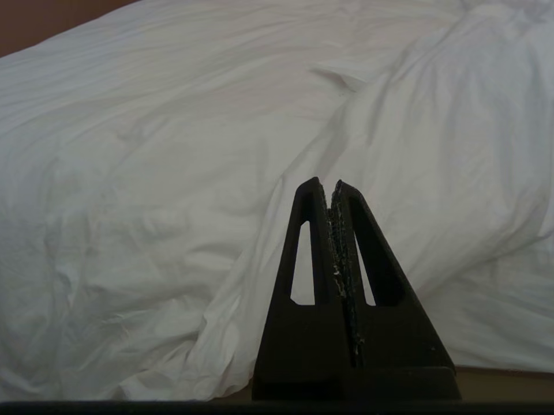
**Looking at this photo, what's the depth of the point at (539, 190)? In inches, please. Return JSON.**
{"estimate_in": 14.2}

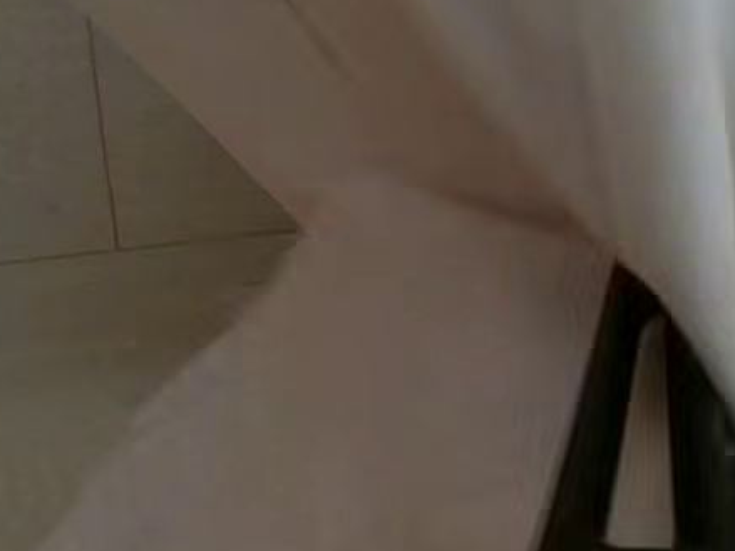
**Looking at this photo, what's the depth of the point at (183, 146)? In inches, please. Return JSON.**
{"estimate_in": 28.1}

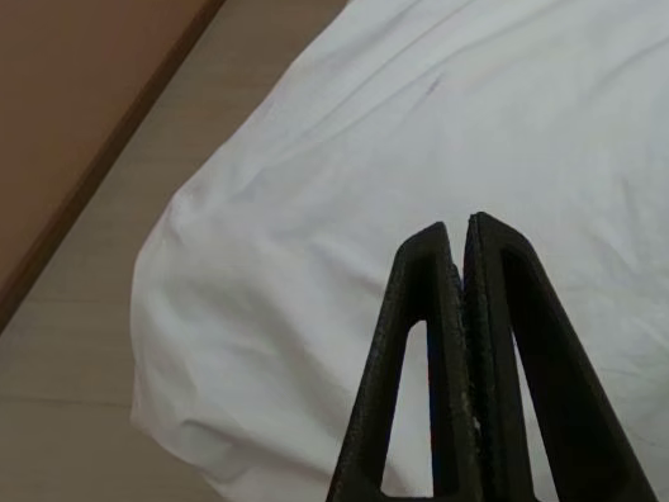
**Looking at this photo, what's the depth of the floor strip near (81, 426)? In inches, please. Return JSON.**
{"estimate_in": 45.9}

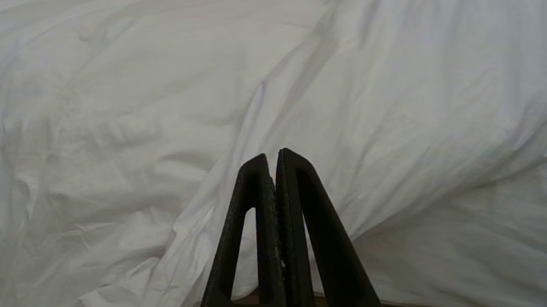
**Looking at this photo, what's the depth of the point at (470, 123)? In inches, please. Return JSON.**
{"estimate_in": 17.2}

